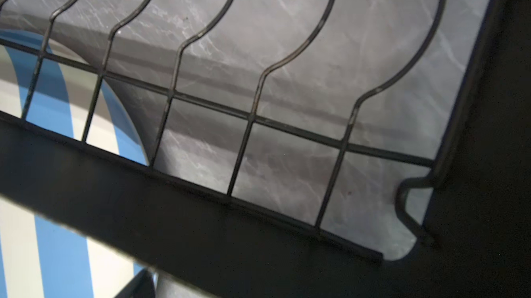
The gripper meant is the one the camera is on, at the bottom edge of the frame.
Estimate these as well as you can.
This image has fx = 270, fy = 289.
How much does the wrist need to advance for the fingertips to be even with the blue-and-white striped plate seen at (6, 281)? Report lengths in millimeters. Tell me briefly.
Answer:
Looks like 50 mm.
